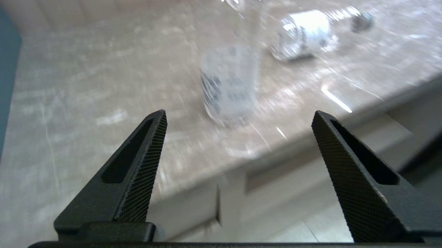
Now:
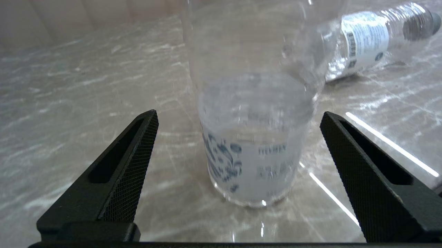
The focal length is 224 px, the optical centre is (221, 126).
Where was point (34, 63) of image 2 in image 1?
[77, 37]
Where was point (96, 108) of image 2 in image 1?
[129, 70]
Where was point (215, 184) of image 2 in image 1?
[207, 111]
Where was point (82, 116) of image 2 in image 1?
[120, 74]
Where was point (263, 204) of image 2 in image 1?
[234, 122]
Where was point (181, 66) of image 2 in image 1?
[188, 45]
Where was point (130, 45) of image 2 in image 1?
[148, 26]
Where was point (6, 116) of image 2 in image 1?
[68, 72]
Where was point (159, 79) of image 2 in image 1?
[171, 52]
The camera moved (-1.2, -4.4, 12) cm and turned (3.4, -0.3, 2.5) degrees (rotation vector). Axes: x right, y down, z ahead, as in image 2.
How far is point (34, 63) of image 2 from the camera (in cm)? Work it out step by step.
In image 1: (77, 37)
Lens distortion: small
Without the rotation = (77, 37) rotated by (-3.4, 0.3, -2.5) degrees = (78, 58)
Disparity in x = 78 - 34 = 44 px
Pixels from centre = 78 - 221 = -143 px
Depth = (focal length · move right - pixels from centre · move ahead) / disparity = (224 · (-1.2) - (-143) · 12) / 44 = (-268.8 - (-1716)) / 44 = 1447.2 / 44 = 32.9 cm
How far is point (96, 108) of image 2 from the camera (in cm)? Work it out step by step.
In image 1: (129, 70)
Lens distortion: small
Without the rotation = (129, 70) rotated by (-3.4, 0.3, -2.5) degrees = (129, 88)
Disparity in x = 129 - 96 = 33 px
Pixels from centre = 129 - 221 = -92 px
Depth = (focal length · move right - pixels from centre · move ahead) / disparity = (224 · (-1.2) - (-92) · 12) / 33 = (-268.8 - (-1104)) / 33 = 835.2 / 33 = 25.3 cm
